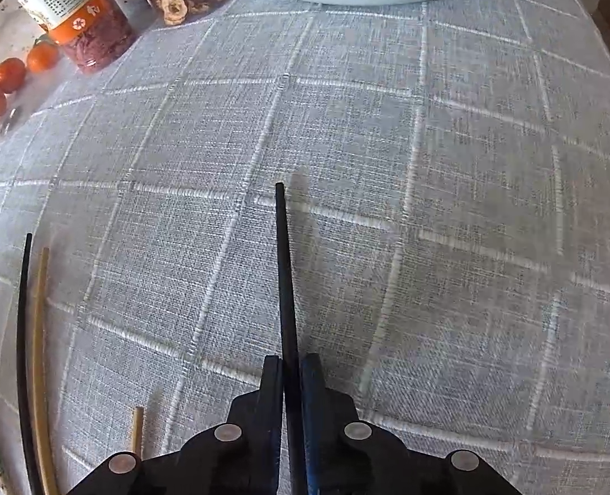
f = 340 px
Which of the two, the point at [196, 111] or the black chopstick @ [286, 277], is further from the camera?
Answer:
the point at [196, 111]
What's the depth to the point at [363, 73]?
Answer:
6.3 inches
How much farther from the camera is the point at [86, 55] than the point at [565, 369]?
Answer:
3.8 inches
what depth is the point at [193, 340] at
Answer:
5.1 inches
